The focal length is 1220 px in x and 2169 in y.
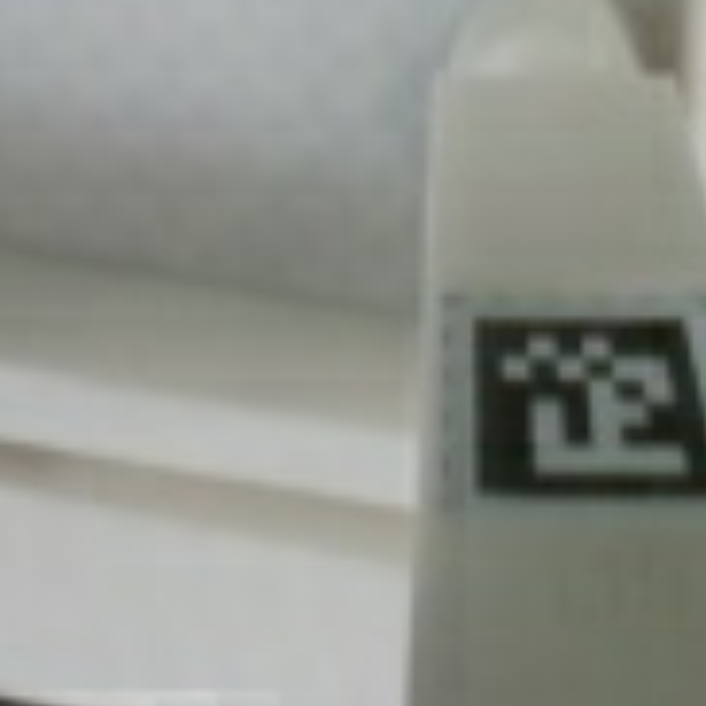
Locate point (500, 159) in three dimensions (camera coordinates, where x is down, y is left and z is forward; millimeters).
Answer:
(-13, -17, 139)

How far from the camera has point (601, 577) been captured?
0.295 ft

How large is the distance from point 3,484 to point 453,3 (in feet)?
0.257

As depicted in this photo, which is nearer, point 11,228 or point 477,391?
point 477,391

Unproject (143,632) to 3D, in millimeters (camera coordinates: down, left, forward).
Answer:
(24, 31, 188)

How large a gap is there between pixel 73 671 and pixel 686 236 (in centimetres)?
10.7

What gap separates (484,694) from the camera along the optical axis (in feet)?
0.272

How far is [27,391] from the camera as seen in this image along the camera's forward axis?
0.185 metres

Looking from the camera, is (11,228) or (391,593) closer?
(391,593)

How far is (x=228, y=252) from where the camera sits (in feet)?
0.664

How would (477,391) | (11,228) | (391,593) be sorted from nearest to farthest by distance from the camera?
(477,391) < (391,593) < (11,228)

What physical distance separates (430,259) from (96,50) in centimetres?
8.9

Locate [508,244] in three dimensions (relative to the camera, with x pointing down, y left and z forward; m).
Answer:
(-0.006, -0.016, 0.125)

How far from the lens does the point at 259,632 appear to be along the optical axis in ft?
0.610

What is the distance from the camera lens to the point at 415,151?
194mm

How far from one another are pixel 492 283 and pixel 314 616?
72mm

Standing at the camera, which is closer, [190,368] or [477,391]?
[477,391]

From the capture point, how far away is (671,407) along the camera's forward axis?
105 millimetres

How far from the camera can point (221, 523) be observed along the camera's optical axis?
0.184 metres

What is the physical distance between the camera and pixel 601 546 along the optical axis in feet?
0.304

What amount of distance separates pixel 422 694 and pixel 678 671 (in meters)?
0.018

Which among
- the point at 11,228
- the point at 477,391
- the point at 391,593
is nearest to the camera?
the point at 477,391
